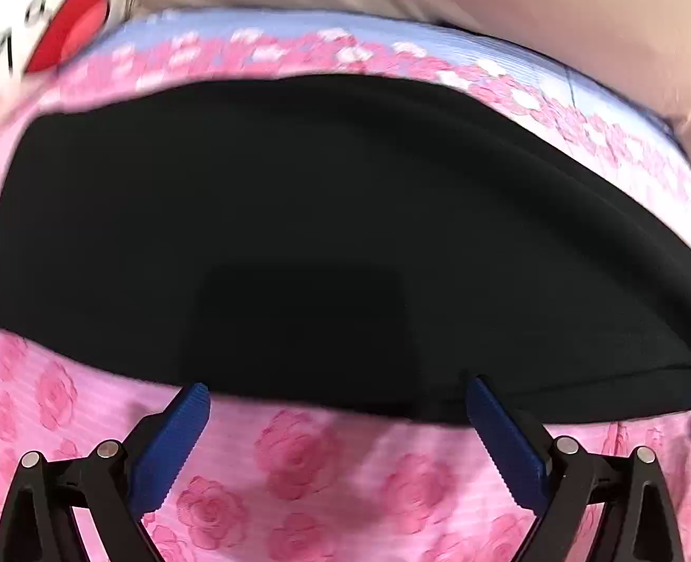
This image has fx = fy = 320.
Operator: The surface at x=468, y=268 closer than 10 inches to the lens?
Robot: yes
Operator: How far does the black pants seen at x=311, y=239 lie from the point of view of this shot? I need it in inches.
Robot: Estimated at 6.3 inches.
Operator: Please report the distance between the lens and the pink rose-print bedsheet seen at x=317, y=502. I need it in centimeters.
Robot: The pink rose-print bedsheet seen at x=317, y=502 sits about 11.7 centimeters away.
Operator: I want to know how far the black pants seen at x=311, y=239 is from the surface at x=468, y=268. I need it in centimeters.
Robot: ~8.2 centimeters
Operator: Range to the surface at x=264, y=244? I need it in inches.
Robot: Somewhere near 6.1 inches.
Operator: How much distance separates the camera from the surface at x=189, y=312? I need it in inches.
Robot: The camera is 5.6 inches from the surface at x=189, y=312.
